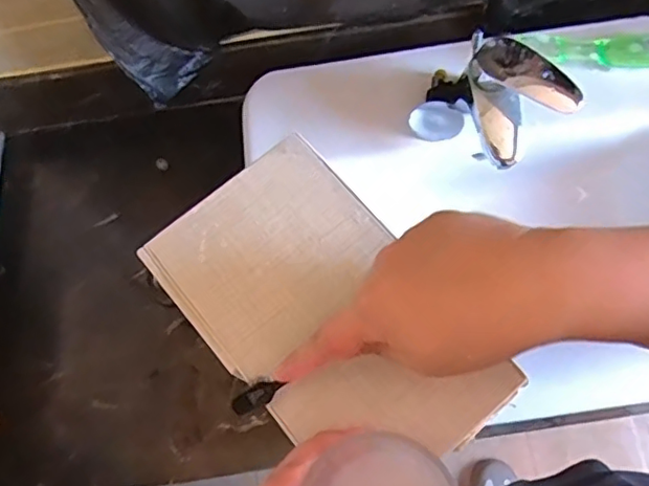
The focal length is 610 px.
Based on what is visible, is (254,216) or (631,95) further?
(631,95)

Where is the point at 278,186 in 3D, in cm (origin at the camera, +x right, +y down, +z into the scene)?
(-3.1, -3.8, 41.4)

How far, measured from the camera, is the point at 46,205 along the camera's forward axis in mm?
792

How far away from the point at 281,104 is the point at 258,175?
1.046ft

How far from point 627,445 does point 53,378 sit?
3.766 feet

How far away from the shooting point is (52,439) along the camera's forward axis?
67.6 cm

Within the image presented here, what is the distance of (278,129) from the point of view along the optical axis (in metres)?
0.71

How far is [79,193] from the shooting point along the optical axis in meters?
0.80

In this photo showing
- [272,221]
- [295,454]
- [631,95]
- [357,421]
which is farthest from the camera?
[631,95]

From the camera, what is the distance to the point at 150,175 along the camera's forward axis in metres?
0.81

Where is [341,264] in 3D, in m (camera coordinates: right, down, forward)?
(0.011, 0.014, 0.392)

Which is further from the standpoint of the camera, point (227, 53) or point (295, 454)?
point (227, 53)

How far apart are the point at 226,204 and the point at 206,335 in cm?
8.9

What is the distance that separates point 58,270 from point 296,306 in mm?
488

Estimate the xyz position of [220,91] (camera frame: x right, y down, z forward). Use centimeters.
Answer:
(-13.9, -20.1, 81.1)

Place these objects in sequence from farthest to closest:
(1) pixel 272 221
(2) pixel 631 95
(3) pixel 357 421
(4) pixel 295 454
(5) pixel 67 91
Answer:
(5) pixel 67 91
(2) pixel 631 95
(1) pixel 272 221
(3) pixel 357 421
(4) pixel 295 454

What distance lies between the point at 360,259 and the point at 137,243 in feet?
1.57

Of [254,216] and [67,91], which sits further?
[67,91]

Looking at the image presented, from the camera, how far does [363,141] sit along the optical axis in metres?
0.73

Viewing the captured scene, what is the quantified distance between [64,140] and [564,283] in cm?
74.3

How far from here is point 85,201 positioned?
31.33 inches

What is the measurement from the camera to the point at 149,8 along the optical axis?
62.6 cm

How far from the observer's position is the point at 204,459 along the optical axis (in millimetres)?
711
